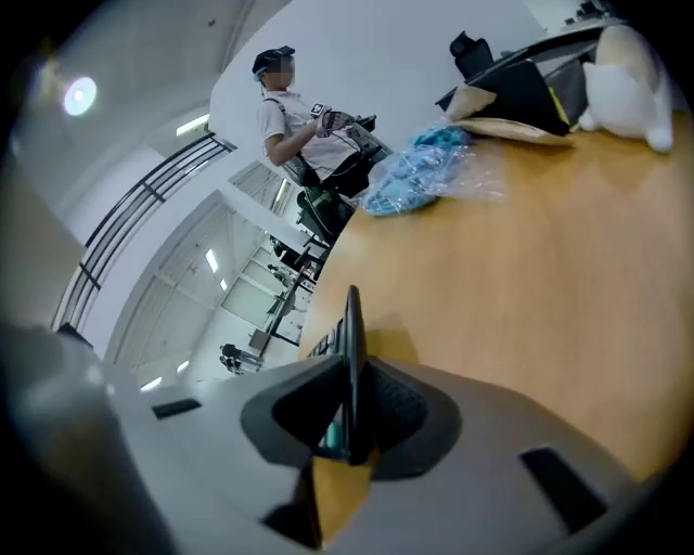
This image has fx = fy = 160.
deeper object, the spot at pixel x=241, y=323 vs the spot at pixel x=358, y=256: spot at pixel x=241, y=323
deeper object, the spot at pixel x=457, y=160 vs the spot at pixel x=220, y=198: spot at pixel x=220, y=198
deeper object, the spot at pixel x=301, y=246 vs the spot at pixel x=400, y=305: spot at pixel x=301, y=246
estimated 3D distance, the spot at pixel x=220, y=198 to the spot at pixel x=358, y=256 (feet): 9.2
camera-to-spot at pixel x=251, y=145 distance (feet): 6.3
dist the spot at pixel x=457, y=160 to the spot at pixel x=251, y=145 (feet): 10.1
